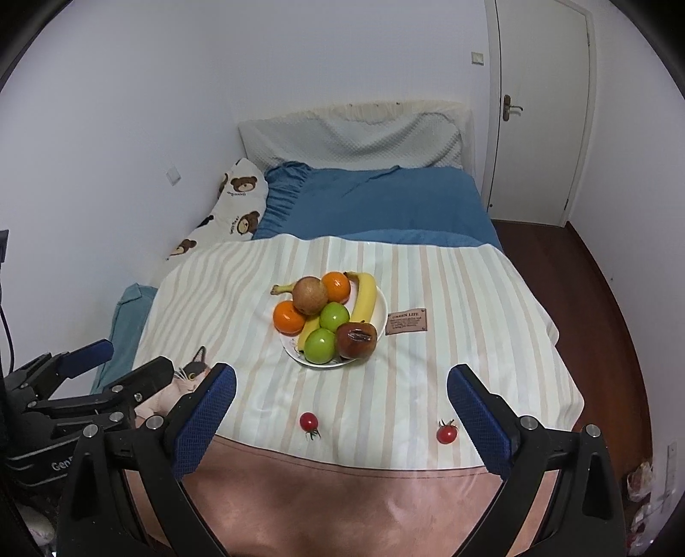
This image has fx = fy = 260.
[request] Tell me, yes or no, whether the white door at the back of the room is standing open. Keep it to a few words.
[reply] No, it's closed.
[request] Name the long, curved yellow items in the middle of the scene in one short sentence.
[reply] They are bananas.
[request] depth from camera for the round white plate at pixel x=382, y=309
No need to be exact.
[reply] 448 millimeters
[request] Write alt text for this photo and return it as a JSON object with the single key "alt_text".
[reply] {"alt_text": "A bedroom seen past black gripper fingers, with a plate of fruit and two small red tomatoes on a striped cloth in front of blue bedding."}
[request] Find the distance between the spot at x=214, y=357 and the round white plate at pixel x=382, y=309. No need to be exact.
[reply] 306 millimeters
